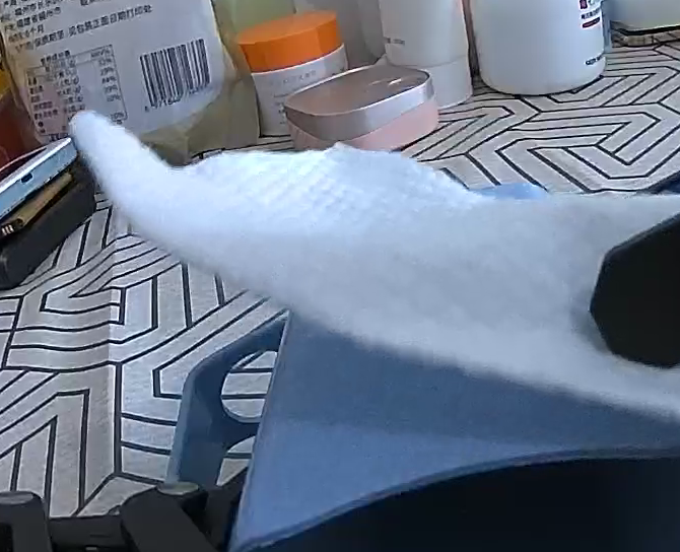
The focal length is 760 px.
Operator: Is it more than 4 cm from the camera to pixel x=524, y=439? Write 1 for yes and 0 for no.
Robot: 1
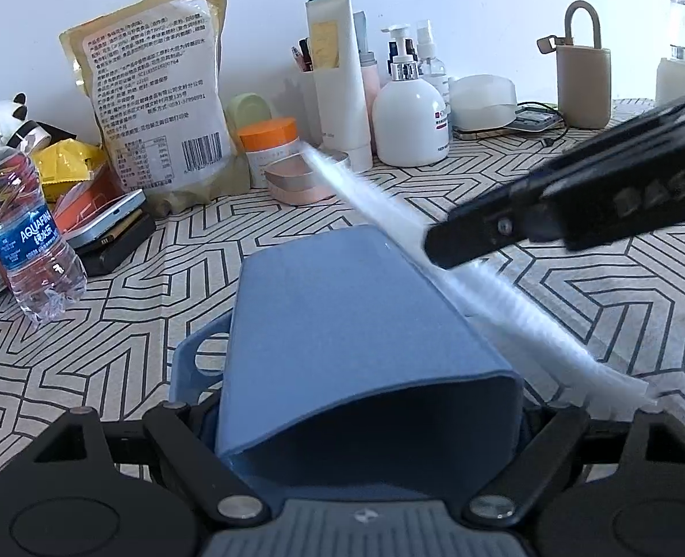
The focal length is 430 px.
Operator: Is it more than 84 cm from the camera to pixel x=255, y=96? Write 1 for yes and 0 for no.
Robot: 0
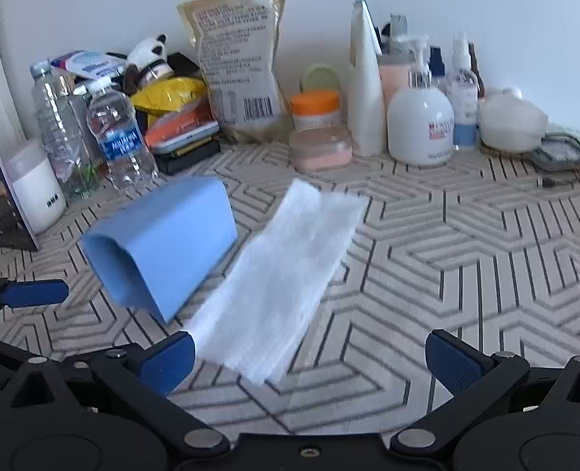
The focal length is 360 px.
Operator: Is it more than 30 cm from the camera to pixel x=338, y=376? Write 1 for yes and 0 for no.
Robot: 0
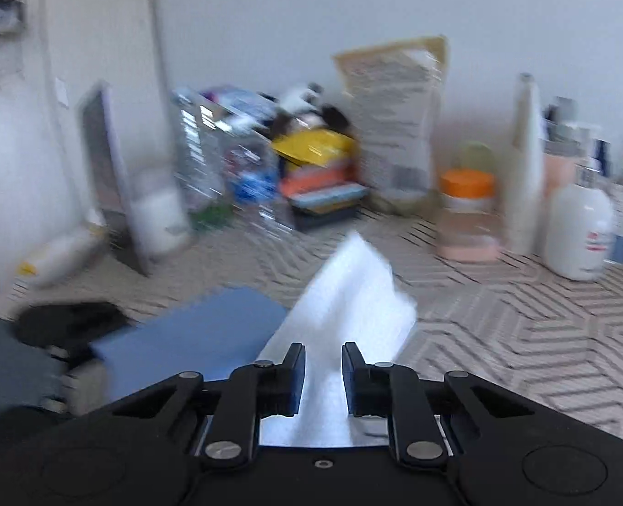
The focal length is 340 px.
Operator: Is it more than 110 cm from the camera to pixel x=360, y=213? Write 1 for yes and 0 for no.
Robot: 0
